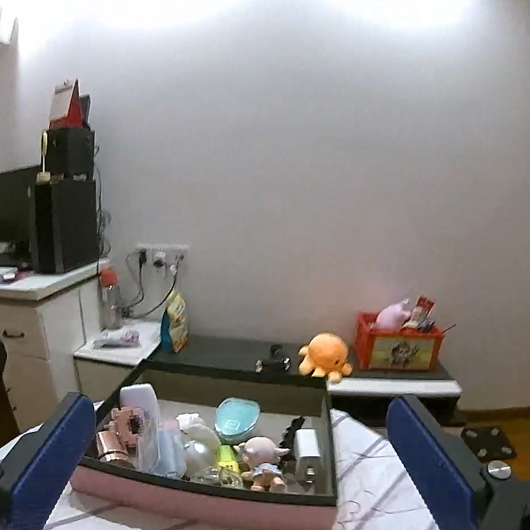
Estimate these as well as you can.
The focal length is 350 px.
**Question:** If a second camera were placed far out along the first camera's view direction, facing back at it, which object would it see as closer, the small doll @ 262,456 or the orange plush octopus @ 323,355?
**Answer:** the orange plush octopus

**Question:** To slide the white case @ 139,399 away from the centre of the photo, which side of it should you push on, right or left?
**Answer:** right

